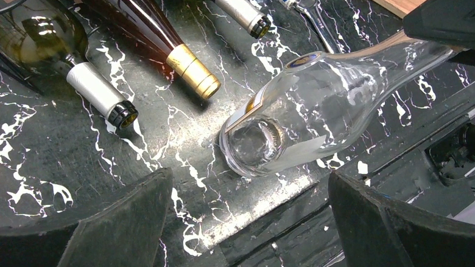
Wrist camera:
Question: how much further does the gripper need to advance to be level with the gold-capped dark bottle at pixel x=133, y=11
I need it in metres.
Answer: 0.209 metres.

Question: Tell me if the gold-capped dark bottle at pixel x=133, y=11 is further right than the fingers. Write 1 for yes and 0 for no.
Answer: 0

